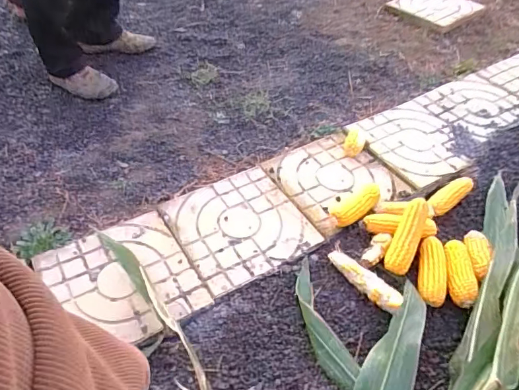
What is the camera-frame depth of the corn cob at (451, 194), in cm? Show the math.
Edge pixels: (429, 210), (473, 179)
Actual span across the line of sight ~ 12.8 cm
Span in the image = sqrt((473 - 429)**2 + (210 - 179)**2) = 54 px
Focal length ~ 430 px
Depth = focal length * actual span / span in the image = 430 * 12.8 / 54 = 101.9 cm
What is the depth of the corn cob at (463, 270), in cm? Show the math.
Edge pixels: (455, 239), (467, 308)
Actual span across the line of sight ~ 14.3 cm
Span in the image = sqrt((467 - 455)**2 + (308 - 239)**2) = 70 px
Depth = focal length * actual span / span in the image = 430 * 14.3 / 70 = 87.8 cm
